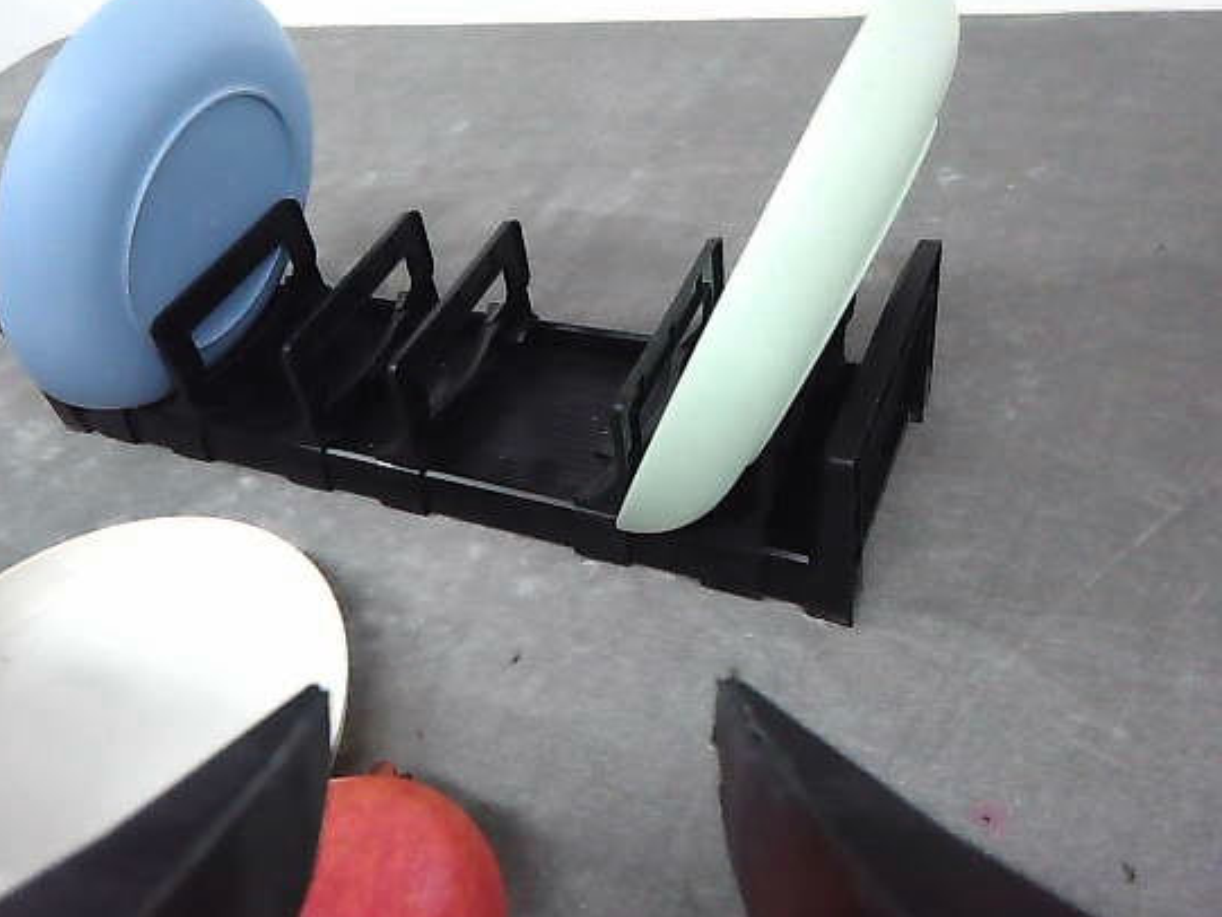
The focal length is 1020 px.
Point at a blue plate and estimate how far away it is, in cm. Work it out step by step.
Location: (150, 170)
Endpoints: (19, 355), (265, 10)
Size in the image = sqrt((265 - 19)^2 + (355 - 10)^2) = 424 px
True size ≈ 17.5 cm
Depth = focal length * true size / size in the image = 1020 * 17.5 / 424 = 42.1 cm
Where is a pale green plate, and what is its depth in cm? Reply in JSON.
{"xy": [805, 238], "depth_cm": 24.4}
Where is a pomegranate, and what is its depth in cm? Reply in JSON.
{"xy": [391, 902], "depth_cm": 24.5}
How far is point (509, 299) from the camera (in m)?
0.46
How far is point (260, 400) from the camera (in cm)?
48.5
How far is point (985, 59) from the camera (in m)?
0.59
